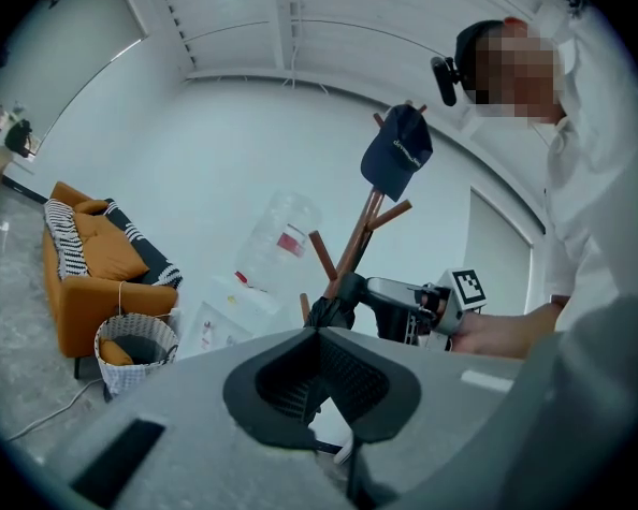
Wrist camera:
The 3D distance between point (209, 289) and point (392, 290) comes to 62.9 centimetres.
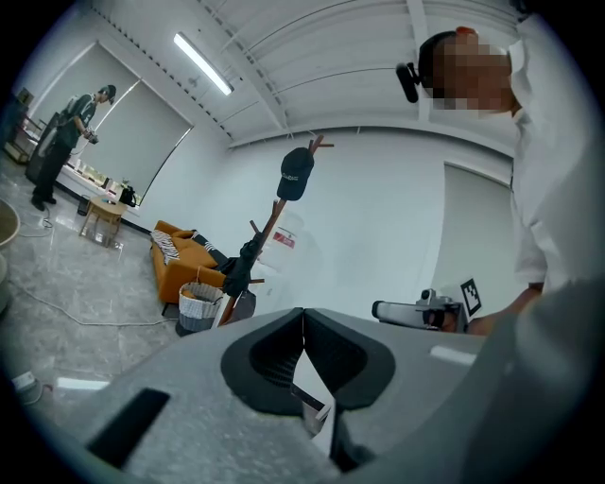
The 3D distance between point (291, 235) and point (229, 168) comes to 264.4 centimetres.
